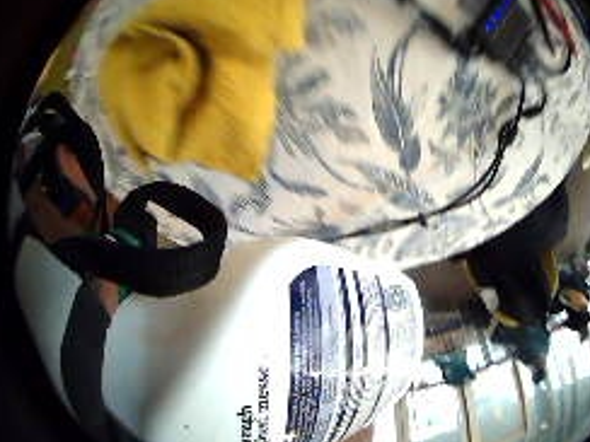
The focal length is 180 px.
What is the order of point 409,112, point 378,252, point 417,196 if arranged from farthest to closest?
point 378,252, point 417,196, point 409,112

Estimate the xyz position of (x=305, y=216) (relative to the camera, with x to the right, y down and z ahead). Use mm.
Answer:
(12, -6, 208)

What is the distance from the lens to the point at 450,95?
0.316 feet

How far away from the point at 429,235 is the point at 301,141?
202 mm

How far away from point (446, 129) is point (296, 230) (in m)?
0.196

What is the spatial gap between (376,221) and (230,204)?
17.0 cm

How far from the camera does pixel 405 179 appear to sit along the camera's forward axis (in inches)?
6.28

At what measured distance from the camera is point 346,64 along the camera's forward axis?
107mm

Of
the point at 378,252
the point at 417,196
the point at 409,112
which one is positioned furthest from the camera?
the point at 378,252

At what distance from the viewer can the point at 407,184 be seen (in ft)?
0.531

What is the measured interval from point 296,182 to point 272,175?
2.5 centimetres

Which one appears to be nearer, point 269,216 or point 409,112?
point 409,112

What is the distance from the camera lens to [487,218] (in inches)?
6.51

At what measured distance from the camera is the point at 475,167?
12.9 centimetres

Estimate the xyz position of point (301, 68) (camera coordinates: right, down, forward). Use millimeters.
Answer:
(-2, -118, 116)

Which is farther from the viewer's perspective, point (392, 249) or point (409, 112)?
point (392, 249)

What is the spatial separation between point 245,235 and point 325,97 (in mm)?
186

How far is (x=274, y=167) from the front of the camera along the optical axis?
0.176 meters

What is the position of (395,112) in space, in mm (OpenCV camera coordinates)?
(79, -93, 122)

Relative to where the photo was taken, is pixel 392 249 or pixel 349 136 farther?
pixel 392 249

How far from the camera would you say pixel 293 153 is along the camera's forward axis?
0.163 metres

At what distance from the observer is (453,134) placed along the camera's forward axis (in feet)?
0.383

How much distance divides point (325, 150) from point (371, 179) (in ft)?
0.178
